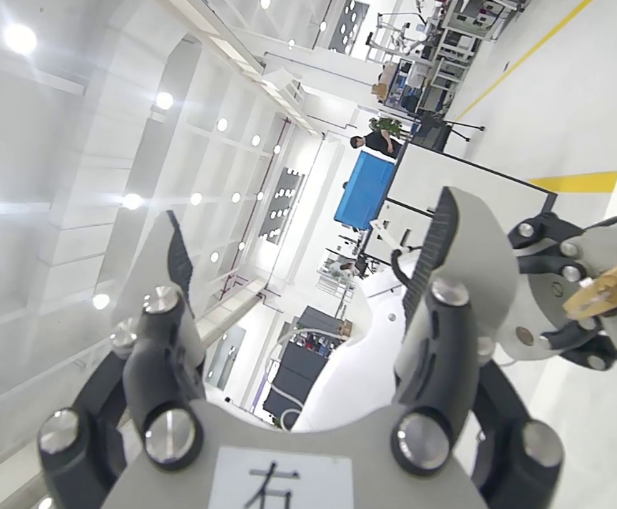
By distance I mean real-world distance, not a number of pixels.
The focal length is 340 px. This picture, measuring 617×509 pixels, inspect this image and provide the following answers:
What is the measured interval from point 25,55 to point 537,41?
456.1cm

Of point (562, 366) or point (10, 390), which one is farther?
point (10, 390)

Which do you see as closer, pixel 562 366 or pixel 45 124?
pixel 562 366

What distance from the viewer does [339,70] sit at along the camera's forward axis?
5168mm

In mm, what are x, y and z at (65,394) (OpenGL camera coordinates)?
(-2880, -1690, -3976)

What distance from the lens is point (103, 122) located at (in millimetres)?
3165

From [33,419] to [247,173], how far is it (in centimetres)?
464.7

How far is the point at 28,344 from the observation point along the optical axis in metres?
3.360

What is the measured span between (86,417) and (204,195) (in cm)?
544.7

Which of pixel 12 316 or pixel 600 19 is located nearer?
pixel 600 19

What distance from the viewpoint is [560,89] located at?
2.306 meters

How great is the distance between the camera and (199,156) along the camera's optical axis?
15.571ft

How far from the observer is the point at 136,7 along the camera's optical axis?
294.7cm

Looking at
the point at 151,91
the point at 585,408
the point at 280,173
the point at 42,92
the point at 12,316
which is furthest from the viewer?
the point at 280,173

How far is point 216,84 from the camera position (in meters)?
4.604

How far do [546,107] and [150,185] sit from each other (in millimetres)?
4076

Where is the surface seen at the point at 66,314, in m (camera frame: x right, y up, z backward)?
(-2.692, -0.698, -3.668)

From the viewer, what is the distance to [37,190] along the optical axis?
290.9 cm

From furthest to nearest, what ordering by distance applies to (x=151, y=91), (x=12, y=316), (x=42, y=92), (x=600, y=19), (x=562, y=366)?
(x=151, y=91), (x=12, y=316), (x=42, y=92), (x=600, y=19), (x=562, y=366)

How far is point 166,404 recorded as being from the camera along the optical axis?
0.068 meters

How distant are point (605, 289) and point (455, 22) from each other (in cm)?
589.7

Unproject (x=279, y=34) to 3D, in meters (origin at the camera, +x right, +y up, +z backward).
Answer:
(-0.443, 3.758, -5.376)

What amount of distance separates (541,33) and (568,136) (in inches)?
68.70
